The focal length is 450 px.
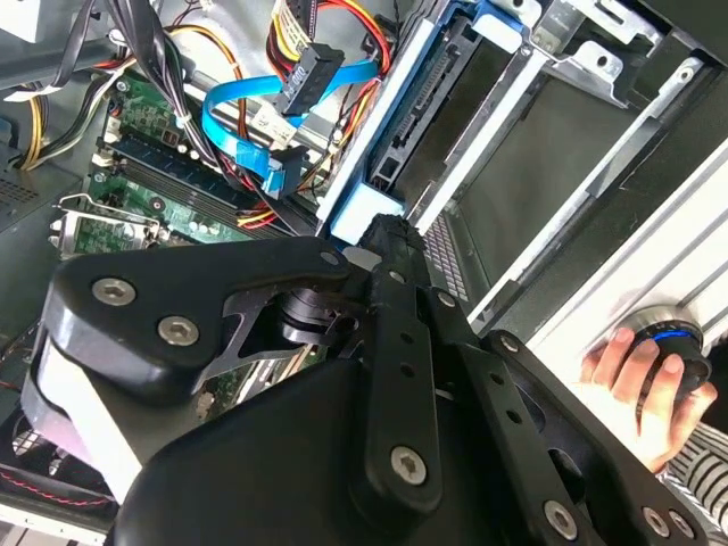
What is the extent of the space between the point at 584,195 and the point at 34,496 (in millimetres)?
360

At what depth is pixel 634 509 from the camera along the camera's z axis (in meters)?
0.08

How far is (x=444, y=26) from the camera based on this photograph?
16.0cm

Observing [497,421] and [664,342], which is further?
[664,342]

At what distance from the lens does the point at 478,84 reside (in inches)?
6.37

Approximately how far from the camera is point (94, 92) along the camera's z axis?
0.962 feet

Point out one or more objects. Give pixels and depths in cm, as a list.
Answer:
- black plug (298, 77): 13.5 cm

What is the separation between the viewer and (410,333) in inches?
3.65

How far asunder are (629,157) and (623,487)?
11.7 centimetres

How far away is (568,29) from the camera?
0.507 feet

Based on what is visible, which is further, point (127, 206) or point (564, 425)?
point (127, 206)

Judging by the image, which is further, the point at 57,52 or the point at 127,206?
the point at 127,206

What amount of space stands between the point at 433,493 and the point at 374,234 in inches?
3.91

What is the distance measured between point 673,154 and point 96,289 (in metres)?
0.17

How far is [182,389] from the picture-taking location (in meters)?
0.07

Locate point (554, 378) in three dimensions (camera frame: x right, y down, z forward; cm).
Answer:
(4.8, 2.6, 11.1)

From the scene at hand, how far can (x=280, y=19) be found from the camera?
163mm

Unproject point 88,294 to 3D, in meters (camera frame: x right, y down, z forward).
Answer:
(-0.042, 0.004, 0.069)
